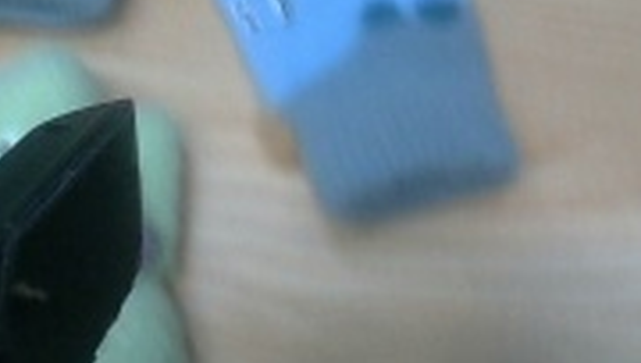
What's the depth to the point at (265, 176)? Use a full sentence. The depth of the point at (265, 176) is 22.2 centimetres.
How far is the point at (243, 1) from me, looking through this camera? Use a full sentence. The camera is separated from the point at (243, 1) by 24.9 centimetres.
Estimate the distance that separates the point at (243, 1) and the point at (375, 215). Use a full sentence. The real-world distance between the point at (243, 1) and the point at (375, 215) is approximately 8.6 centimetres.
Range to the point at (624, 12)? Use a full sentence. Looking through the camera, the point at (624, 12) is about 24.3 centimetres away.
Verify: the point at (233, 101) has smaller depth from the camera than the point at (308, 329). Nope.
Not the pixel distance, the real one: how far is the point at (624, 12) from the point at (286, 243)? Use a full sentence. As the crow flies, the point at (624, 12) to the point at (286, 243) is 13.3 centimetres.
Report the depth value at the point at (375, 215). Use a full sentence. The distance from the camera to the point at (375, 215) is 21.2 centimetres.
